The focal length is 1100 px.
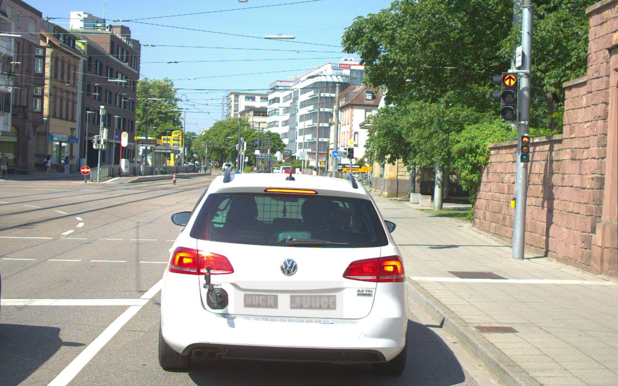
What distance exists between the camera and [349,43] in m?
33.6

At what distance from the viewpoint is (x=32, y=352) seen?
8.75 m

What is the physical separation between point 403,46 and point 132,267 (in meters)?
16.6

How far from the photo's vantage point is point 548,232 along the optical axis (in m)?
20.0

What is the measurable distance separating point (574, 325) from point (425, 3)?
20.1 metres

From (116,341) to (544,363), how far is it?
3521 mm

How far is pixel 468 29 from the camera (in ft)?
90.2

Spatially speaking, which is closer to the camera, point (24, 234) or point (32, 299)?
point (32, 299)

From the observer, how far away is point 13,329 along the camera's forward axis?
9644 millimetres

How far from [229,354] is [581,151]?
37.8 feet

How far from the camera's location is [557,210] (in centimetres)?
1936

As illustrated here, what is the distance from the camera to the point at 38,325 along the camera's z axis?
10071 mm

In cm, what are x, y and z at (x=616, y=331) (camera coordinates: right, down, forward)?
(272, 124, 971)

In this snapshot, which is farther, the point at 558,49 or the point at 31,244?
the point at 558,49

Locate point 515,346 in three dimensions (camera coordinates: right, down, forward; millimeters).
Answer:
(1687, 1266, 8918)

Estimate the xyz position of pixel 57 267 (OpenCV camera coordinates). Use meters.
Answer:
(-3.45, 1.08, 15.28)

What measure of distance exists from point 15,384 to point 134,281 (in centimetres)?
626

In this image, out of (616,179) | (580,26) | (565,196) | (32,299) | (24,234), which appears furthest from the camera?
(580,26)

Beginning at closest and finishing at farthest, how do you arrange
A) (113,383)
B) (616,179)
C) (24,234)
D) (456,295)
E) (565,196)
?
(113,383) < (456,295) < (616,179) < (565,196) < (24,234)

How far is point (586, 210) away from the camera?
56.4 feet

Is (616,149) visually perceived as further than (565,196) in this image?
No

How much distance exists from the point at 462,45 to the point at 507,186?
6.97m

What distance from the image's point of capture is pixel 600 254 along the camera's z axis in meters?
16.0
